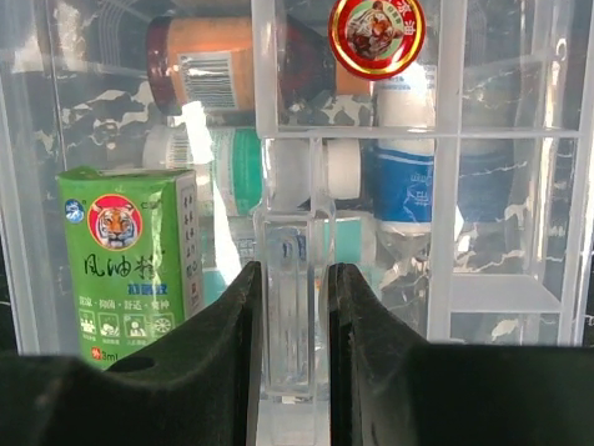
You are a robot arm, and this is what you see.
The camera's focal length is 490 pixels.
Operator: What's the distance from my viewpoint to point (159, 367)?
Robot: Approximately 7.1 cm.
Operator: depth of point (84, 249)
Robot: Approximately 12.9 cm.
Operator: What's the depth of point (100, 203) in this frame?
Robot: Approximately 12.6 cm.
Operator: Depth estimate for point (270, 159), please.
Robot: Approximately 13.2 cm.
Operator: Find the depth of point (3, 30).
Robot: Approximately 12.5 cm.
Operator: How far does the camera sit from point (61, 292)?
Robot: Approximately 14.4 cm.
Operator: Tell me the distance from the camera to point (302, 326).
Robot: Approximately 13.9 cm.
